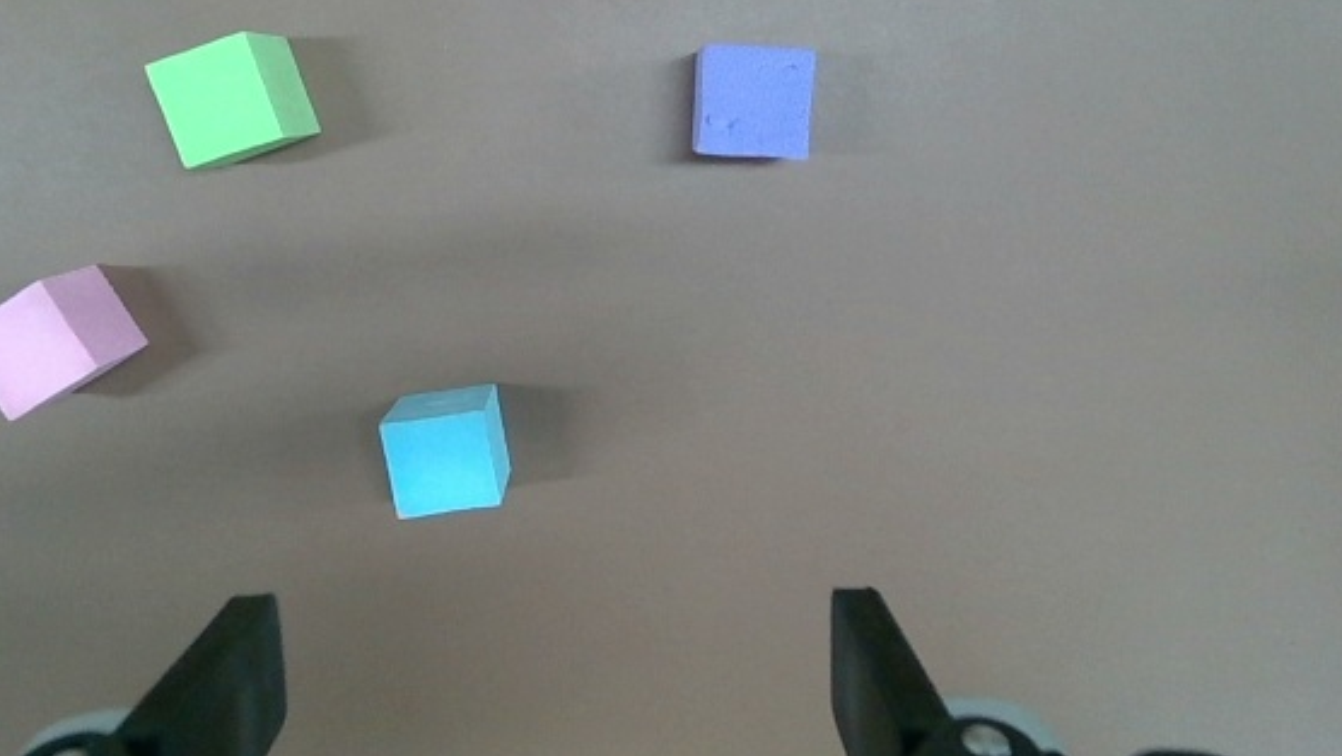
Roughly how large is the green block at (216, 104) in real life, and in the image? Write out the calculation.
Actual span ≈ 7.7 cm
Edges: (168, 121), (300, 75)
Apparent span = √((300 - 168)² + (121 - 75)²) = 140 px
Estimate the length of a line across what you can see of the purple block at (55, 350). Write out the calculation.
Actual span ≈ 6.3 cm
Edges: (19, 292), (79, 388)
Apparent span = √((79 - 19)² + (388 - 292)²) = 113 px
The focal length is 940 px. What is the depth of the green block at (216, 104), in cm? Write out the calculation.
Distance from the camera = focal length · actual span / apparent span = 940 · 7.7 / 140 = 51.7 cm
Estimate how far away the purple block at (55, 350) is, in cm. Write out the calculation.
Distance from the camera = focal length · actual span / apparent span = 940 · 6.3 / 113 = 52.4 cm
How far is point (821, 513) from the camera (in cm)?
59.9
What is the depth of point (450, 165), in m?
0.569
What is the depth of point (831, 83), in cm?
55.9
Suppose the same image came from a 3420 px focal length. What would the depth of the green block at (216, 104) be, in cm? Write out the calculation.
Distance from the camera = focal length · actual span / apparent span = 3420 · 7.7 / 140 = 188.1 cm
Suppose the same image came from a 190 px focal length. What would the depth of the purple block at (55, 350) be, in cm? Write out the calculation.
Distance from the camera = focal length · actual span / apparent span = 190 · 6.3 / 113 = 10.6 cm
